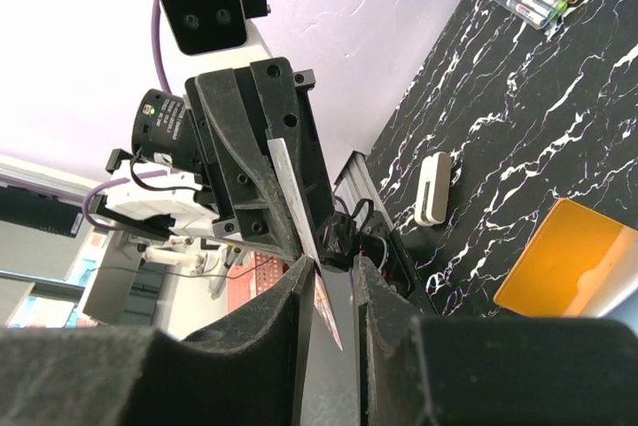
how far to the orange leather at column 579, row 241 from the fingertips
(Unit: mm) 246mm
